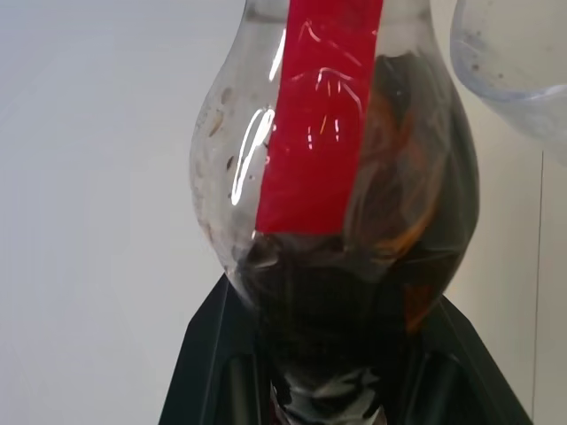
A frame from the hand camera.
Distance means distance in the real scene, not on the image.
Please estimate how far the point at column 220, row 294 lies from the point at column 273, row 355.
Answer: 1.7cm
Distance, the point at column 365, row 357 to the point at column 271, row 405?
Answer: 2.1cm
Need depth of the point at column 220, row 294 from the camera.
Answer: 7.2cm
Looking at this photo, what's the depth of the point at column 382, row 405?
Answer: 7.0cm
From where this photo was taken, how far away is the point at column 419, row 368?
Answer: 6.4cm
